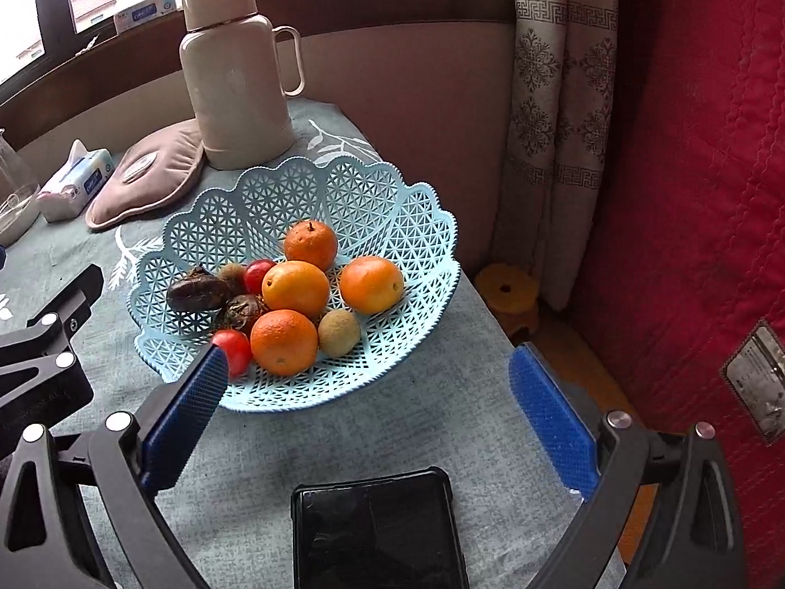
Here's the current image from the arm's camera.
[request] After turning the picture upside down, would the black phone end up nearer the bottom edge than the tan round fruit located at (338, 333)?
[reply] No.
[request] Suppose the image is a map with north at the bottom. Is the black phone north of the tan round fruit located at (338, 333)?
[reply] Yes.
